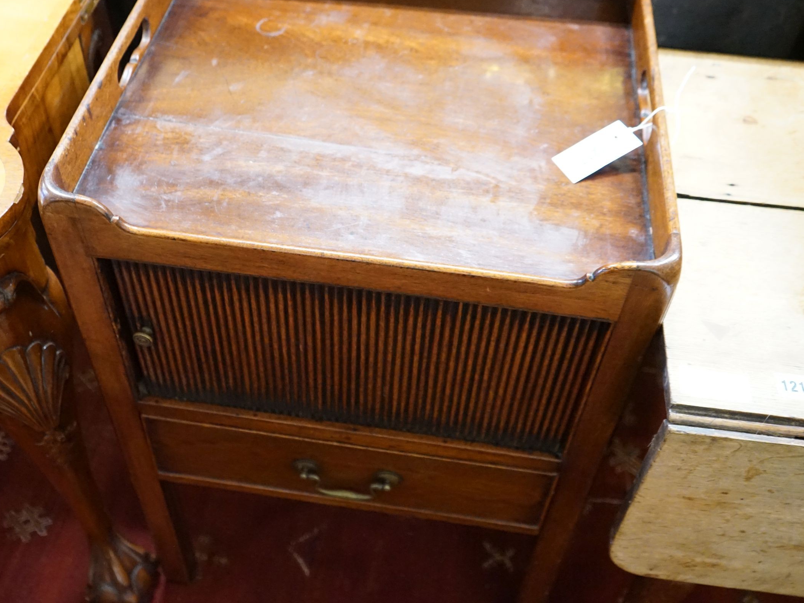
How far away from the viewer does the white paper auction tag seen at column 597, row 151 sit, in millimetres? around 986 millimetres
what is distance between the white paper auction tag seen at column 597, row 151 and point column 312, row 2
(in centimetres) around 32 centimetres
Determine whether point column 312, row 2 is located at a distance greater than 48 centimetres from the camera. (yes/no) yes
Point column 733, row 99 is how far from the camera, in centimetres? around 114 centimetres
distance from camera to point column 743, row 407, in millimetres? around 906 millimetres
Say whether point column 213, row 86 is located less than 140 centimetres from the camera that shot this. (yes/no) yes
